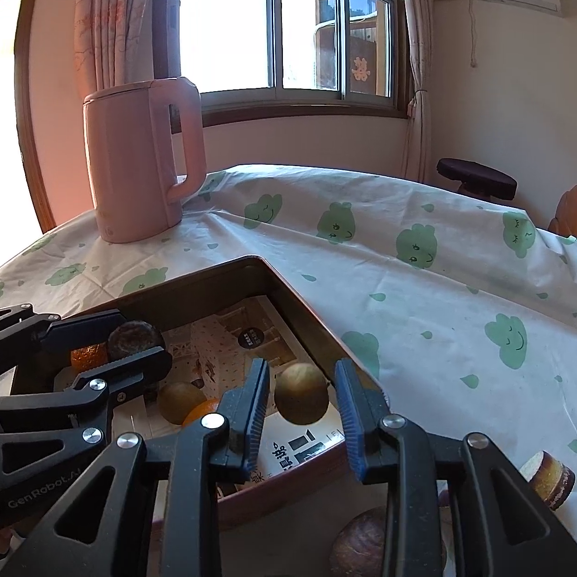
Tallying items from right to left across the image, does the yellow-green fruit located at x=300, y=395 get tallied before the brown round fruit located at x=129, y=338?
yes

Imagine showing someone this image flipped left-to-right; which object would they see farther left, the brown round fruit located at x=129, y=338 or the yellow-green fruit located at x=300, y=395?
the yellow-green fruit

